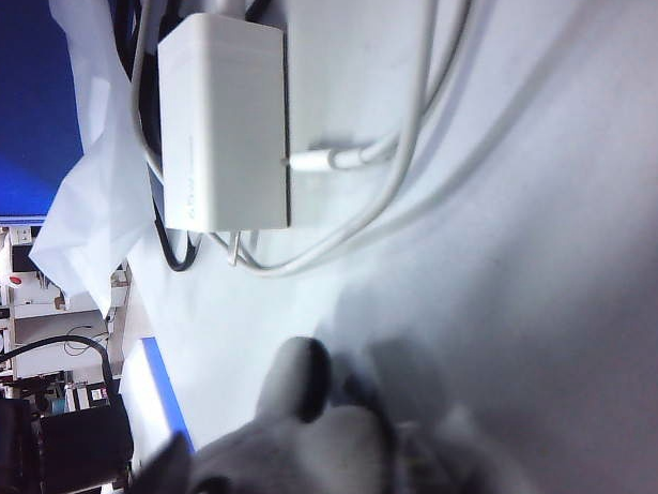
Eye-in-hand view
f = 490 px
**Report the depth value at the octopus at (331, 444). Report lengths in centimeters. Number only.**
10.8

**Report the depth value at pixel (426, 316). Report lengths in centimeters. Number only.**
11.9

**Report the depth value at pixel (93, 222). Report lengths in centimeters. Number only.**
24.3

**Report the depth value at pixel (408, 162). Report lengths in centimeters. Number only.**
11.5

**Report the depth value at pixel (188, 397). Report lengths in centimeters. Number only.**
28.7

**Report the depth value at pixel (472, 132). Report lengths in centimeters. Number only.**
10.4

